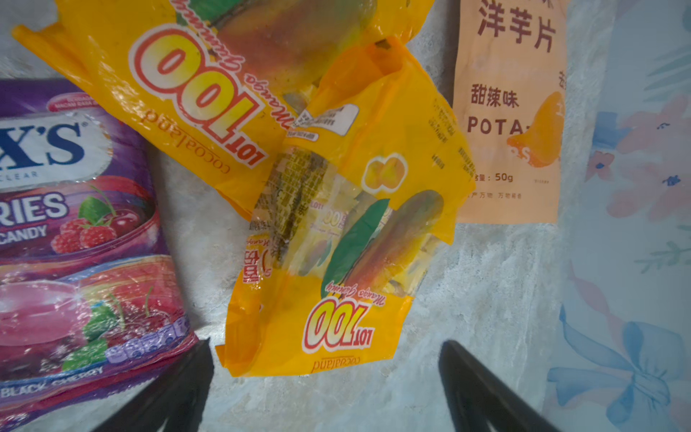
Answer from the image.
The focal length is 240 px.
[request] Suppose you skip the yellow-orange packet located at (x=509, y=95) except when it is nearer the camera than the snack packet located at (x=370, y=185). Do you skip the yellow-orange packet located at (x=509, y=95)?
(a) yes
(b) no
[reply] a
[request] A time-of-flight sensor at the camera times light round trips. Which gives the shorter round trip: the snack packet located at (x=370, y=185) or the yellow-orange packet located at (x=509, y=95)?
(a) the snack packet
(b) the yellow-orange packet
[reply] a
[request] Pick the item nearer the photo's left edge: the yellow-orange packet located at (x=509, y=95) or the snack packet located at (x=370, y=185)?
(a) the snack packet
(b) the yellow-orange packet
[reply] a
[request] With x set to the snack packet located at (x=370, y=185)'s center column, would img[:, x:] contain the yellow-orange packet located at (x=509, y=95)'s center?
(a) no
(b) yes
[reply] b
